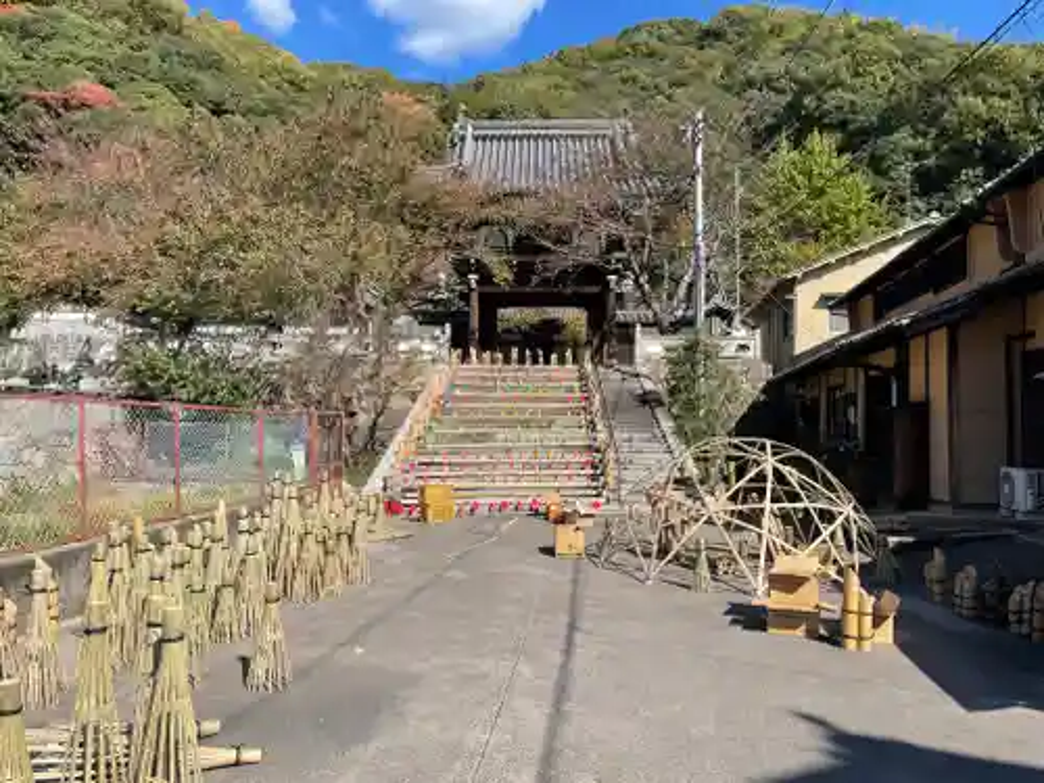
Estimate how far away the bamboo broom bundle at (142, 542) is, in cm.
721.1
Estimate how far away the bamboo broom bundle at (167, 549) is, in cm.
689.5
